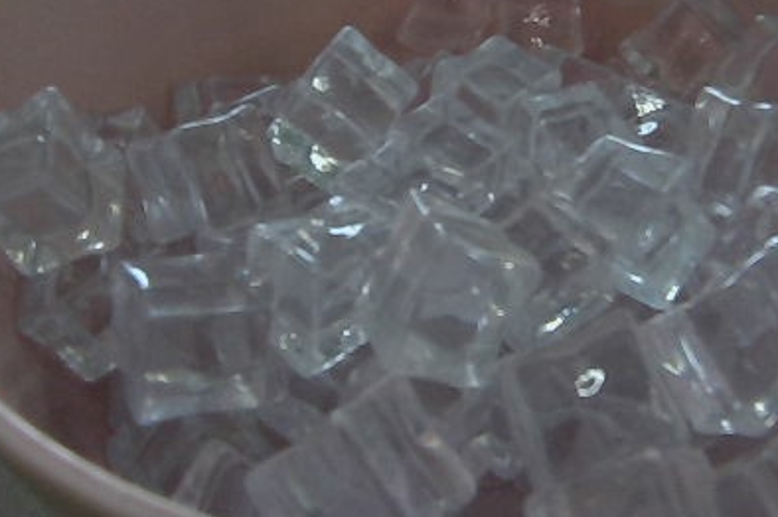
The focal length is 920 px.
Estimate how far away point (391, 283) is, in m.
0.159
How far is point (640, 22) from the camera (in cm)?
23.6
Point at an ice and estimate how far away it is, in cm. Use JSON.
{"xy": [38, 176], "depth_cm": 17.2}
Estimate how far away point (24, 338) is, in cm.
16.5
